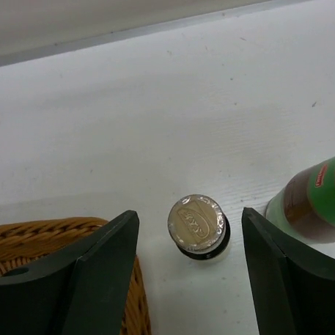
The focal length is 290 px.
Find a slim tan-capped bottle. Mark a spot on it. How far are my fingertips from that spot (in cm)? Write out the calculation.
Where the fingertips would meet: pixel (189, 215), depth ≈ 14.9 cm
Slim tan-capped bottle: pixel (198, 224), depth ≈ 13.8 cm
Ahead = object depth − fingertip depth = 13.8 − 14.9 = -1.1 cm
Right of the fingertips ≈ 0.5 cm
Down from the fingertips ≈ 0.3 cm
Straight-line distance = √(ahead² + right² + down²) = √((-1.1)² + 0.5² + 0.3²) = 1.2 cm
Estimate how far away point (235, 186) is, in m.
0.299
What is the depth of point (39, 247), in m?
0.256
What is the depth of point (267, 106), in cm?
32.1
